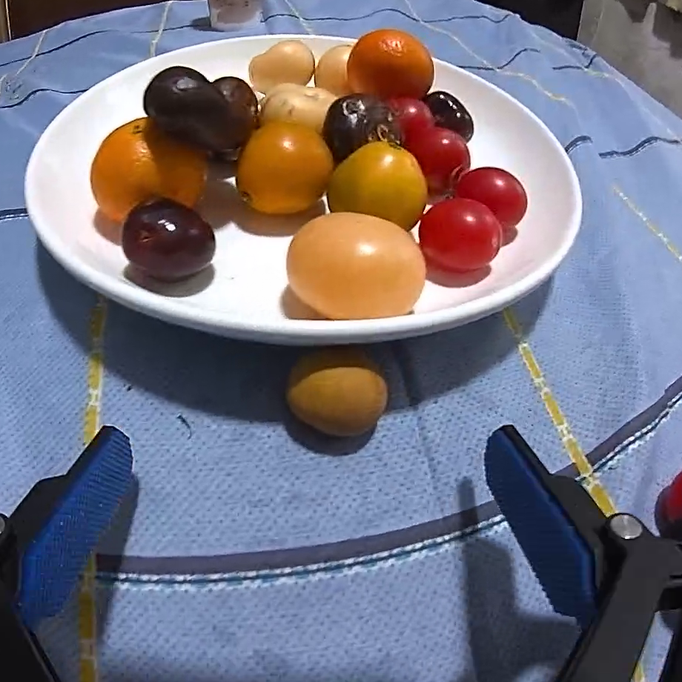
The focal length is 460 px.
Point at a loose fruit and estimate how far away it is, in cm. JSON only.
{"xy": [336, 391], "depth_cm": 11.9}
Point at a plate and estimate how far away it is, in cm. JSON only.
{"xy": [529, 146], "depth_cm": 20.7}
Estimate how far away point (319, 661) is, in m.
0.091
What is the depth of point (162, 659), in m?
0.089
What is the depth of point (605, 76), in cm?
35.8
